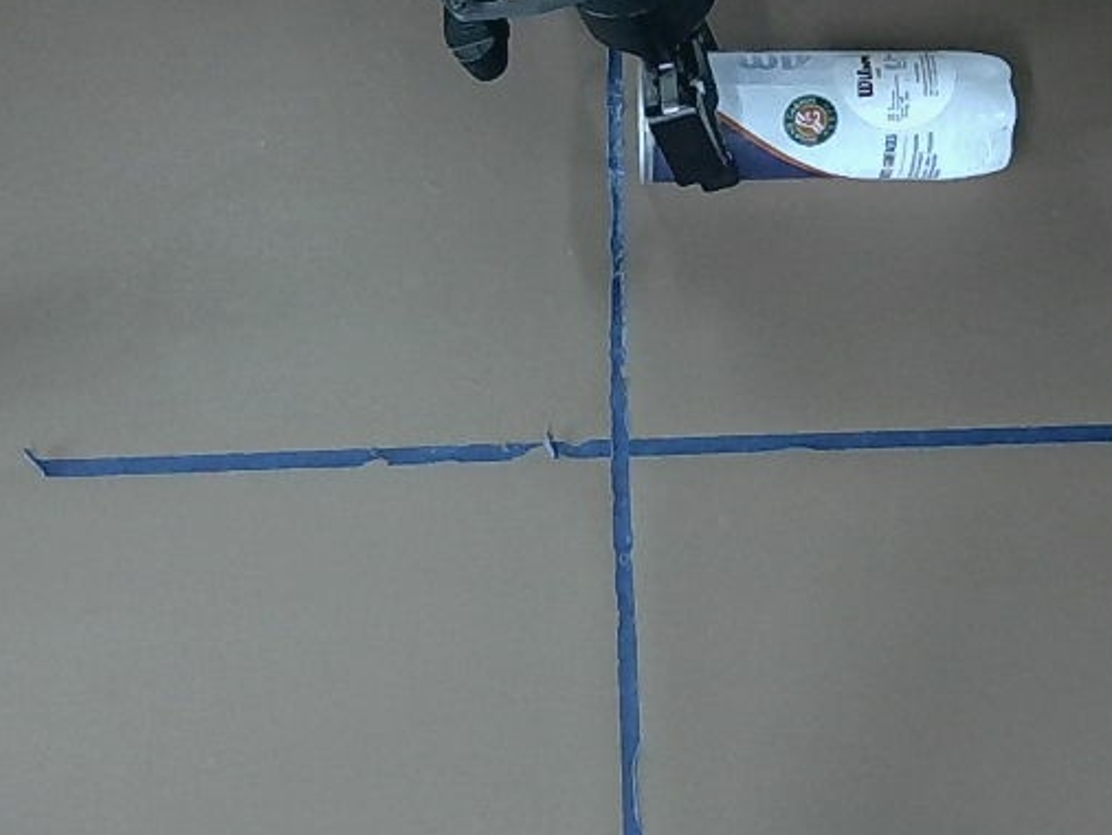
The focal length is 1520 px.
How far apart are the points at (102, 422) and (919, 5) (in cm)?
54.3
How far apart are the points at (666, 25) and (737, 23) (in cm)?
19.7
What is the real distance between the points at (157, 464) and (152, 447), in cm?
1.0
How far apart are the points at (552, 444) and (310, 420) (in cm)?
13.4
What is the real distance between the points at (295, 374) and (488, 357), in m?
0.107
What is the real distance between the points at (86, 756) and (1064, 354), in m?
0.562
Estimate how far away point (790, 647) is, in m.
0.793
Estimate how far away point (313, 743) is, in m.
0.764
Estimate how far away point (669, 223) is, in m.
0.887
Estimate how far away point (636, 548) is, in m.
0.812
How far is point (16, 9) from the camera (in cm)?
92.5
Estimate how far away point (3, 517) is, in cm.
80.5
